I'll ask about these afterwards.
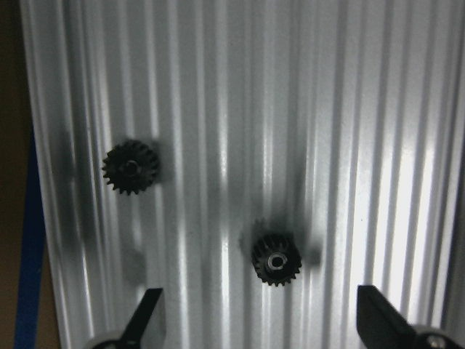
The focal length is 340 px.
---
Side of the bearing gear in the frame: left.
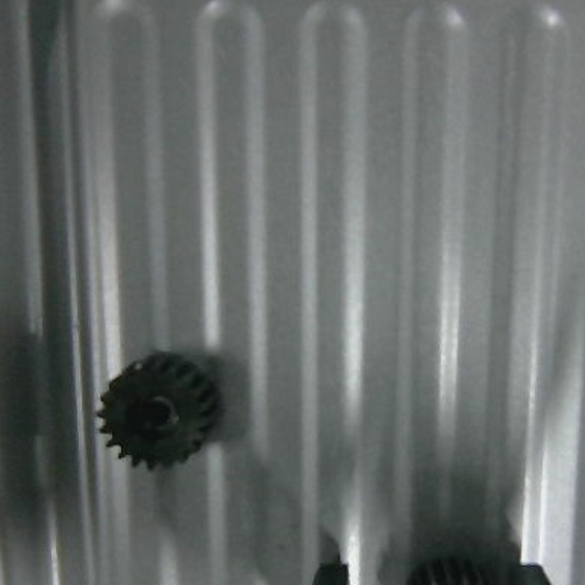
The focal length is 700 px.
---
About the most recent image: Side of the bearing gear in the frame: left.
